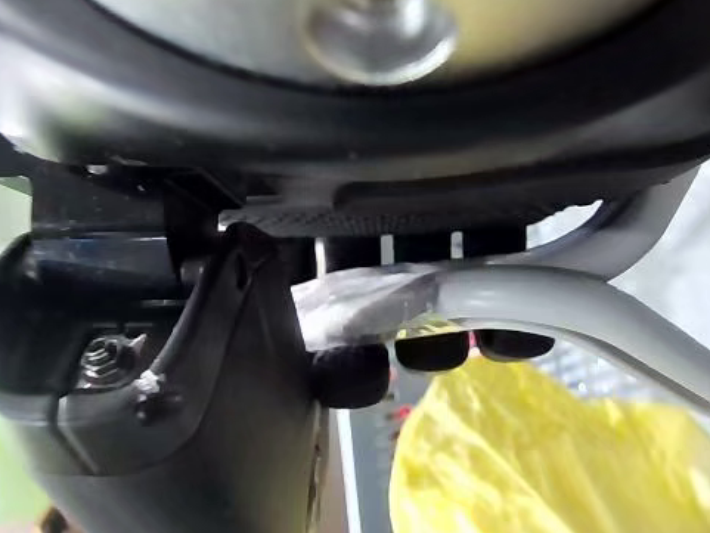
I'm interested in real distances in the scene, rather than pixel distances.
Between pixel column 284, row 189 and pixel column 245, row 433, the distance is 3.6cm.
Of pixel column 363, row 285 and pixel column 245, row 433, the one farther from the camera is pixel column 363, row 285.
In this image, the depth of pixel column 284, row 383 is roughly 7.5cm.
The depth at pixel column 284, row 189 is 6.1cm.
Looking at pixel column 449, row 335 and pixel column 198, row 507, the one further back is pixel column 449, row 335.
